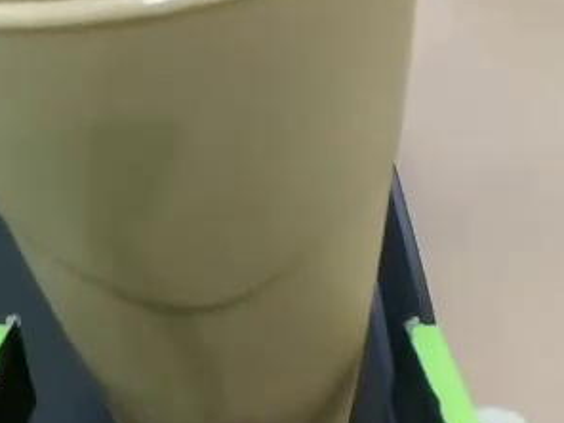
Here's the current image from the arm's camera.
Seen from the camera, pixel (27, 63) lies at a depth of 73mm.
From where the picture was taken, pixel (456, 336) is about 230mm away.
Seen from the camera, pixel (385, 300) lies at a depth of 237mm.
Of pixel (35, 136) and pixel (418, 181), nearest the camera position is pixel (35, 136).
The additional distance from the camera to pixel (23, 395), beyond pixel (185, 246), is 34mm.
